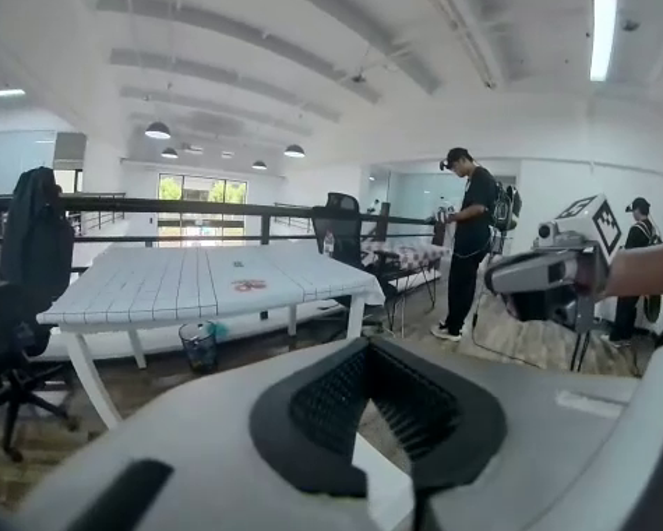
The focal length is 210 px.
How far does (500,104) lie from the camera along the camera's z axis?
2118 mm

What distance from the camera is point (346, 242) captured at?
1.792 metres

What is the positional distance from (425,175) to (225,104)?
5.403 meters

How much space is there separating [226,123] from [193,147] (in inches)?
47.07

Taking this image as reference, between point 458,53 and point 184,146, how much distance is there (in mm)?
6863

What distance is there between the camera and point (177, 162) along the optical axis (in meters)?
5.063

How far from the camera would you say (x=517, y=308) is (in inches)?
8.23

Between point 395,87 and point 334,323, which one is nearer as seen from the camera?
point 334,323

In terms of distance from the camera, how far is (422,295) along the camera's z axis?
2725 millimetres

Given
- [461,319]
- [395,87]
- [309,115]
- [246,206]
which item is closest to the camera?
[246,206]

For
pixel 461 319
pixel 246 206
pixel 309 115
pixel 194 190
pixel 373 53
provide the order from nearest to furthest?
pixel 246 206 < pixel 461 319 < pixel 373 53 < pixel 309 115 < pixel 194 190

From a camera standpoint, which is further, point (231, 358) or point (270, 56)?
point (270, 56)

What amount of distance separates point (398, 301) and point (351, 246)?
3.725 feet

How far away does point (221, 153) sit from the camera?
5.569 m

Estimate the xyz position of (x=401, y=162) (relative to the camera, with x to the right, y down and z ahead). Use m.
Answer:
(1.477, -2.216, 4.042)

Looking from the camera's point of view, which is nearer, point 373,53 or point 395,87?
point 373,53

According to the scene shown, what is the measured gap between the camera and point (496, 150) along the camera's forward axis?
2.432m

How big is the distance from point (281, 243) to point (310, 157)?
541.7 centimetres

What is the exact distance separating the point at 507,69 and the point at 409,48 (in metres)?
1.490

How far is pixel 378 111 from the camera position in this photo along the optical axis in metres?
3.999

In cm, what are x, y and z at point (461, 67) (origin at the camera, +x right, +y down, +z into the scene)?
(193.1, -305.5, 203.0)

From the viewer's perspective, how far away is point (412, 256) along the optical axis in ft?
5.410

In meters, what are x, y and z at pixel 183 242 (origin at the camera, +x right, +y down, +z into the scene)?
(-0.996, -0.129, 1.298)
